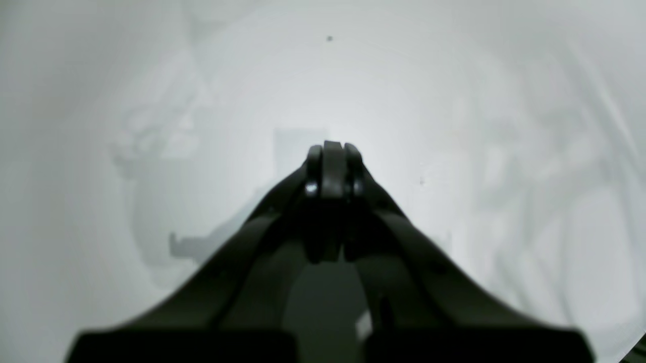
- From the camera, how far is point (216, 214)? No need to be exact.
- About 186 mm.
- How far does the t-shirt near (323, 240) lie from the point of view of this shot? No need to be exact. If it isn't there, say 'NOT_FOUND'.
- NOT_FOUND
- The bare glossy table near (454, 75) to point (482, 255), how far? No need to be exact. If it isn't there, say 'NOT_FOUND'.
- About 115 mm.
